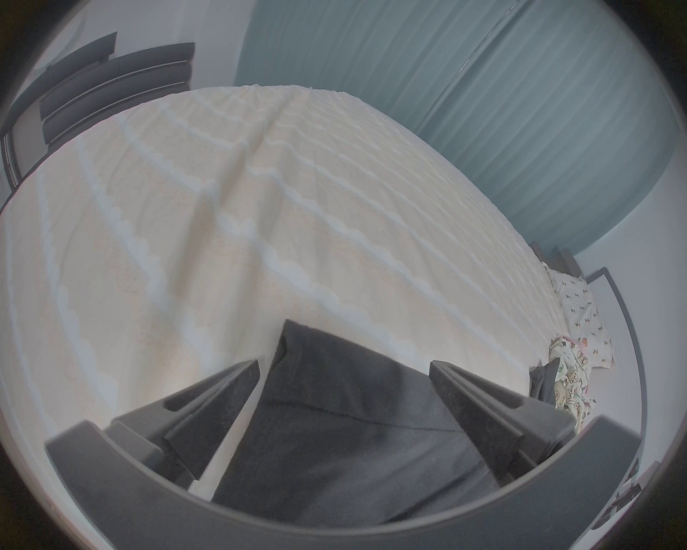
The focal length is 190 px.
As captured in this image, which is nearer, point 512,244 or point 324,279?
point 324,279

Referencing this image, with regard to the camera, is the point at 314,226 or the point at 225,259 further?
the point at 314,226

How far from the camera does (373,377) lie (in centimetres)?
11.4

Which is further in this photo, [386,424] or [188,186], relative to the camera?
[188,186]

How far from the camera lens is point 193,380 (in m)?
0.076

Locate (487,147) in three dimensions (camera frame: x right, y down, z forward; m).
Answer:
(0.920, -0.806, 0.839)

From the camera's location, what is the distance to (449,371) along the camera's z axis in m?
0.077

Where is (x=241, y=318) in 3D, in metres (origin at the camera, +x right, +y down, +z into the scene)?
(-0.062, 0.027, 0.105)

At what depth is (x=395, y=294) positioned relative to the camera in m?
0.170

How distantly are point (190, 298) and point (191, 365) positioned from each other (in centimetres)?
4.0

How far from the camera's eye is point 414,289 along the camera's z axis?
0.606ft

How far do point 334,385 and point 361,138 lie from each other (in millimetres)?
471

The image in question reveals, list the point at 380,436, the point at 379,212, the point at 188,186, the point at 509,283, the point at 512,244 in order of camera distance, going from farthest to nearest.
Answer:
the point at 512,244
the point at 509,283
the point at 379,212
the point at 188,186
the point at 380,436

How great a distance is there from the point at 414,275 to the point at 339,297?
98 millimetres

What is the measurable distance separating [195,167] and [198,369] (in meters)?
0.196

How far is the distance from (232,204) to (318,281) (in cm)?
10.0

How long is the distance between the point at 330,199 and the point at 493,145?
1358 millimetres

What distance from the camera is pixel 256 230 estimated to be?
0.138m

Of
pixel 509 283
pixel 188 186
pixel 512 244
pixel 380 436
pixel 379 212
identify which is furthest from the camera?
pixel 512 244

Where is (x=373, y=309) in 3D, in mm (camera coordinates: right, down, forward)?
(26, 28, 152)

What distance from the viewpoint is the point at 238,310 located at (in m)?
0.106

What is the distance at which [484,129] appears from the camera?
775 mm

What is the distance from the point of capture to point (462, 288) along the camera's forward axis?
0.229 m
